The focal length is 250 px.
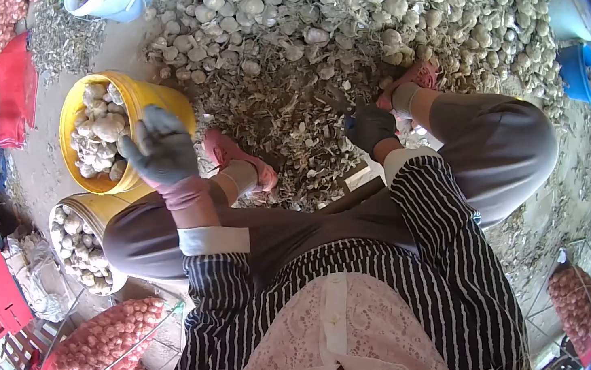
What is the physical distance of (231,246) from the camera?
371mm

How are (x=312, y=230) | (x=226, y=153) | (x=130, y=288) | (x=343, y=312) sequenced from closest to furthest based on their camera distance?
1. (x=343, y=312)
2. (x=312, y=230)
3. (x=226, y=153)
4. (x=130, y=288)

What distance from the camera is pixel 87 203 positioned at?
1.563 ft

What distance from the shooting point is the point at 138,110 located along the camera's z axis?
1.333ft

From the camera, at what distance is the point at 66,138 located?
1.411ft

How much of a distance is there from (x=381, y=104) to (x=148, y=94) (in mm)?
577

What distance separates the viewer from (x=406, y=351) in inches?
6.41

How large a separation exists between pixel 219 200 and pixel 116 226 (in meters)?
0.253

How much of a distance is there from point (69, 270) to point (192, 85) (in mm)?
682

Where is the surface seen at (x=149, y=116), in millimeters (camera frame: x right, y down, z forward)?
(-229, -113, 337)

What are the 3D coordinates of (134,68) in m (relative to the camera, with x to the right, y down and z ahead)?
(-0.552, -0.423, 0.669)

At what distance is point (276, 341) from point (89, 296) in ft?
5.064

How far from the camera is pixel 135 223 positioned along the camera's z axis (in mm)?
359

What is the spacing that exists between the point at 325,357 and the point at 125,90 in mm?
555

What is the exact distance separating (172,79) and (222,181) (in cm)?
39.4

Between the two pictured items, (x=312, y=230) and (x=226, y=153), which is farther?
(x=226, y=153)

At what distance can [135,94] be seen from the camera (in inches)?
16.11

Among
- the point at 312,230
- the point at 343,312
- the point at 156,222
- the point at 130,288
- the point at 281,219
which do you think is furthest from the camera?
the point at 130,288

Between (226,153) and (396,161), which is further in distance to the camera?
(226,153)

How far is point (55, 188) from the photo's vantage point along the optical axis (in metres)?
0.830

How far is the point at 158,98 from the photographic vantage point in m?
0.498

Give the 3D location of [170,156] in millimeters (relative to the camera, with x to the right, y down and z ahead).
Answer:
(-187, -44, 339)

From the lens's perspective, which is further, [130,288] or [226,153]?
[130,288]
